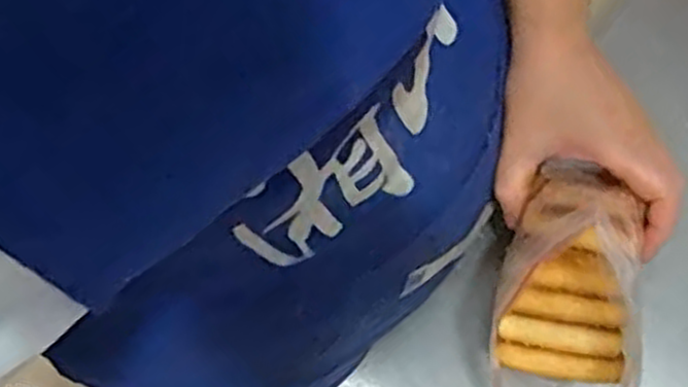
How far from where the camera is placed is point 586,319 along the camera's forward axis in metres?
0.409

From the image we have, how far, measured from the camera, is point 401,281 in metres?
0.441

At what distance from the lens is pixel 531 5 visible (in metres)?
0.435

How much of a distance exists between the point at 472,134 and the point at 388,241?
0.072 metres

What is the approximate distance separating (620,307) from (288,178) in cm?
18.9

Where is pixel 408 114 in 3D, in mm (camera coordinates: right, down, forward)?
(33, -38, 402)

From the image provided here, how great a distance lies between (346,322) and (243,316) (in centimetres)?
6.0

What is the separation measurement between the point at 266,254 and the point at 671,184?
224mm

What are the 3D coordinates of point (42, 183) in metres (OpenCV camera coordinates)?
(-0.075, -0.001, 0.225)

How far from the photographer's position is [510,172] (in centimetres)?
45.4

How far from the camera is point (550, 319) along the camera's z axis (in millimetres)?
416

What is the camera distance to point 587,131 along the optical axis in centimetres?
43.5

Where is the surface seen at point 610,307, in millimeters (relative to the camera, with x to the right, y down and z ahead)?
(140, 59, 404)

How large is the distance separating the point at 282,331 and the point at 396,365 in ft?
0.468

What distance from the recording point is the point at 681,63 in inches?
23.11

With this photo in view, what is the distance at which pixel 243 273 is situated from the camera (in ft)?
1.257

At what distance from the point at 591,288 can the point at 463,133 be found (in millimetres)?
106

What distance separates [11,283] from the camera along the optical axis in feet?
0.774
